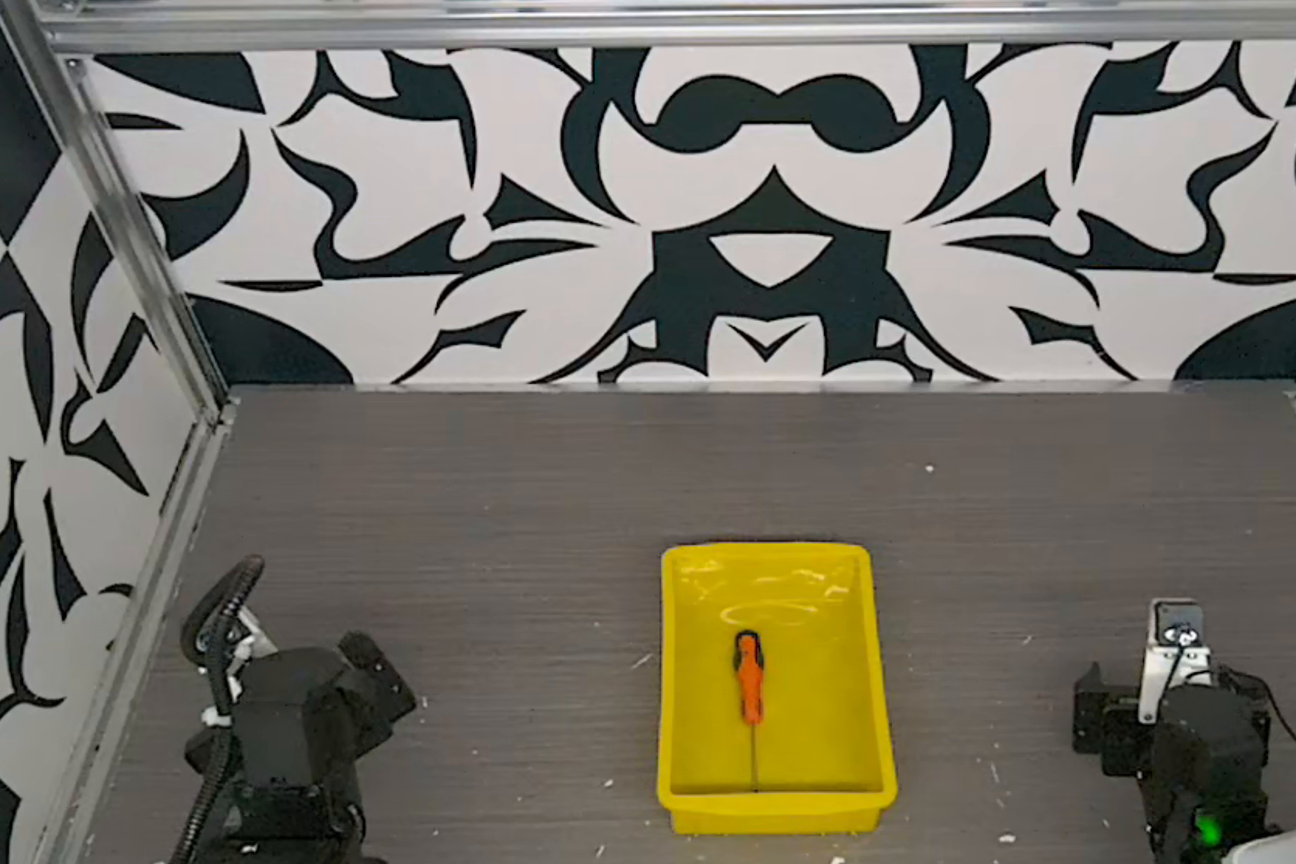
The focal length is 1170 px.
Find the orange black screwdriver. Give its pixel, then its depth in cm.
(748, 651), 100.1 cm
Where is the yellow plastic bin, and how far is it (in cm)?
(822, 767), 96.7 cm
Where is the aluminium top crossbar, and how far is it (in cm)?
(352, 20), 95.5 cm
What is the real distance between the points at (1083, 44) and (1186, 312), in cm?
33.8
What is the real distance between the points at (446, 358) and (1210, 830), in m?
0.864
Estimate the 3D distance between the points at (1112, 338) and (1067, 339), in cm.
4.8
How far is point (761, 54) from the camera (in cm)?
99.5
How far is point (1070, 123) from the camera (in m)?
1.053
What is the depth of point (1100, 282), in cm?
119.3
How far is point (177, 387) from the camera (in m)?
1.245
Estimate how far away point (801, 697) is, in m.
1.006
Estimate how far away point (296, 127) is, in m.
1.048
